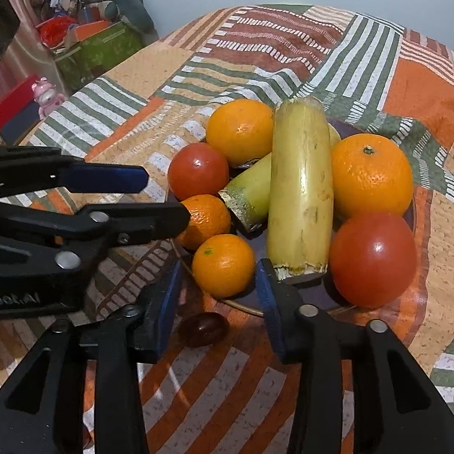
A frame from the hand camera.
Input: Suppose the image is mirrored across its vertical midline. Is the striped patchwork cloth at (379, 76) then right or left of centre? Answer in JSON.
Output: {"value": "left"}
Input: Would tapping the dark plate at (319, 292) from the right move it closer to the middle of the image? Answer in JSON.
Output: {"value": "yes"}
